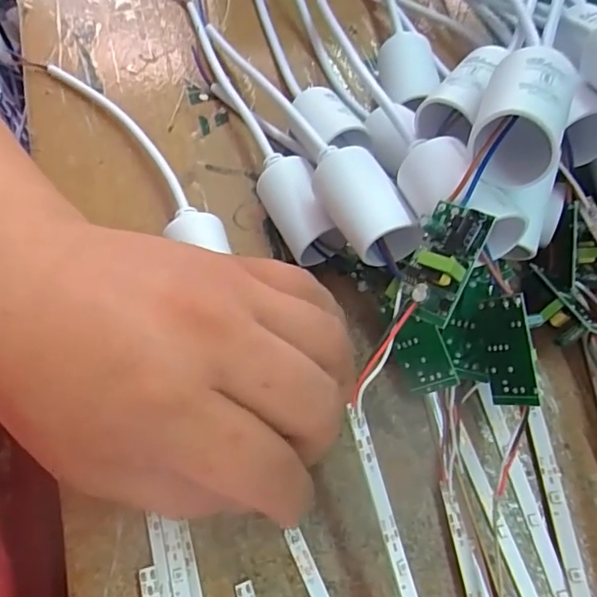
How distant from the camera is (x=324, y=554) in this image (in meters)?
0.190

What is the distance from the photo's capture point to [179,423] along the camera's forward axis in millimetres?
135

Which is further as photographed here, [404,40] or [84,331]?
[404,40]

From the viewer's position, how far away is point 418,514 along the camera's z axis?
7.67 inches

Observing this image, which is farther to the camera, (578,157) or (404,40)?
(404,40)

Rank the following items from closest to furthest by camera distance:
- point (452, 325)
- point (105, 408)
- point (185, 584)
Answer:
point (105, 408) < point (185, 584) < point (452, 325)

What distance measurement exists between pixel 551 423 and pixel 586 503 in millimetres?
31

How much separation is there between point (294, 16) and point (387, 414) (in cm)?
23.0

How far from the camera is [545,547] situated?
18.7cm

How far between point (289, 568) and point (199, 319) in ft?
0.348

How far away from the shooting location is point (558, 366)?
217mm

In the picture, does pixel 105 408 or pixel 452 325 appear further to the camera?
pixel 452 325

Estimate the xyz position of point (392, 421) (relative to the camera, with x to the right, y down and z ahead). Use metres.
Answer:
(0.038, 0.050, 0.210)

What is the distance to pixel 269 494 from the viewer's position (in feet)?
0.494

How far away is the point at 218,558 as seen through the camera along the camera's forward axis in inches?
7.50

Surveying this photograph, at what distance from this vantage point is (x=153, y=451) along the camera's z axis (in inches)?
5.45

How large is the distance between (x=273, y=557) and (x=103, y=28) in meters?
0.301

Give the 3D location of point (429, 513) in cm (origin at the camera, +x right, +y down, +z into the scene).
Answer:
(4.9, 8.1, 19.5)

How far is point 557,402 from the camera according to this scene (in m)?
0.211

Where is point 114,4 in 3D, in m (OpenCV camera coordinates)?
(-0.113, -0.179, 0.317)

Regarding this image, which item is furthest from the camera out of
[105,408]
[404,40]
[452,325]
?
[404,40]

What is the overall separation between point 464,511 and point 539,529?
0.027m

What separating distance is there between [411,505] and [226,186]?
169 mm
